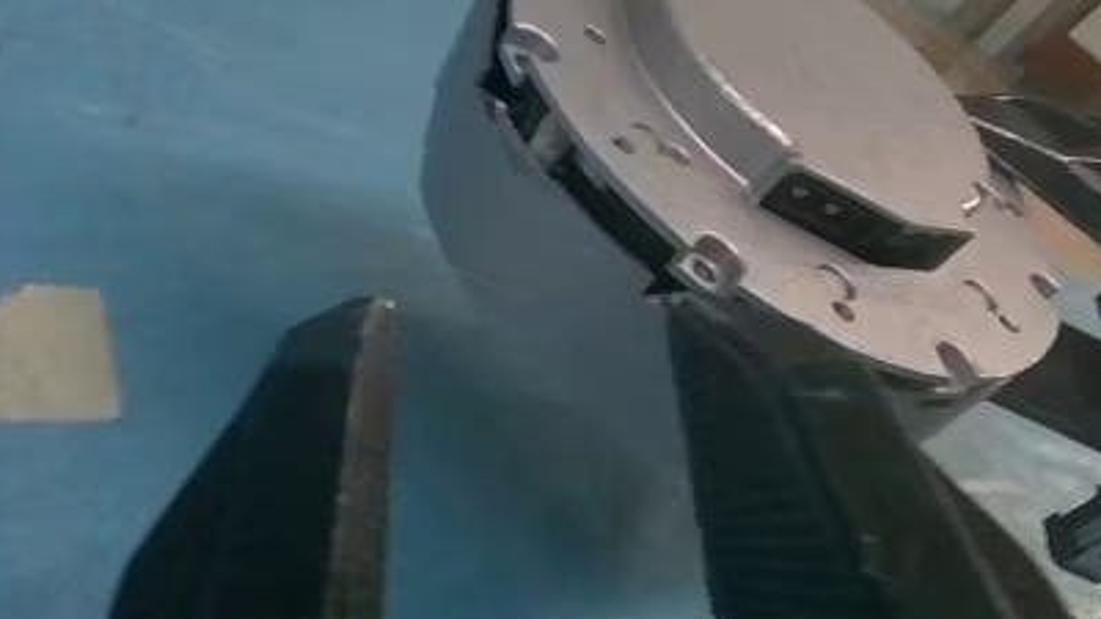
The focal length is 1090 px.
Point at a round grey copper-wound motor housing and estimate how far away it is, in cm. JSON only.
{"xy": [672, 111], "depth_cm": 14.9}
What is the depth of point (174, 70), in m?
0.23
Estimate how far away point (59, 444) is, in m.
0.14
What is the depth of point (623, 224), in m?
0.14
